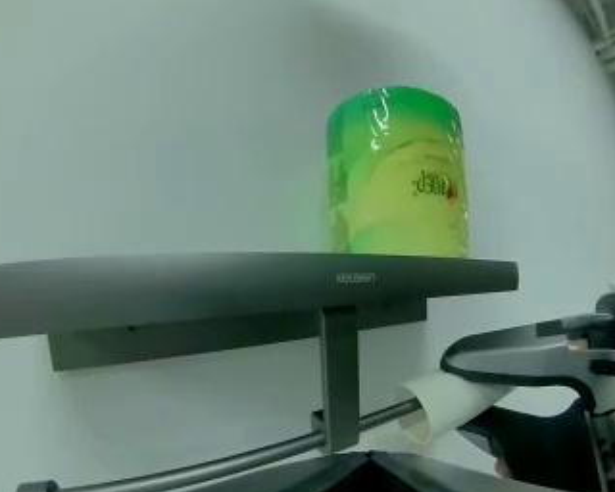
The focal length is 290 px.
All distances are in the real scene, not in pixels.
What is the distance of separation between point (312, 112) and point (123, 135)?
0.130m

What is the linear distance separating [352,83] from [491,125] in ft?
0.717

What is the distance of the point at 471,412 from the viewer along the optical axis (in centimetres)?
13.6

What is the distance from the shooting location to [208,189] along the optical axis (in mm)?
186

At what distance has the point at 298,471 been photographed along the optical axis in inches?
2.96

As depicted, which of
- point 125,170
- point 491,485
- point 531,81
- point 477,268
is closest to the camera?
point 491,485

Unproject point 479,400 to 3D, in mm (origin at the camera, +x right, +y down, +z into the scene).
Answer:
(102, 92, 137)

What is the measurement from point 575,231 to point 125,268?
663 mm

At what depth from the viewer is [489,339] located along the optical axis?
0.147 meters

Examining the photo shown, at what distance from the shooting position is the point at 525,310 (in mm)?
313

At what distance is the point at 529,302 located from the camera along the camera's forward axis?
0.320 meters

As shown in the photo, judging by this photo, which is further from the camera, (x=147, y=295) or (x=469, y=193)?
(x=469, y=193)

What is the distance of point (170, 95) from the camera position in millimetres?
185

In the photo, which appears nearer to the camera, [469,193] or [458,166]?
[458,166]

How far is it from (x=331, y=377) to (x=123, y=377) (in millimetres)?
123

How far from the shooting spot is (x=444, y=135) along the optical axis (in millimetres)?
154

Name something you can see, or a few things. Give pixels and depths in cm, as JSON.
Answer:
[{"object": "roll", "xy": [398, 173], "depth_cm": 15.0}, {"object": "shelf", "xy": [141, 281], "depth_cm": 8.0}]

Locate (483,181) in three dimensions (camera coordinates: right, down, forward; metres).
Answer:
(0.203, -0.084, 0.306)
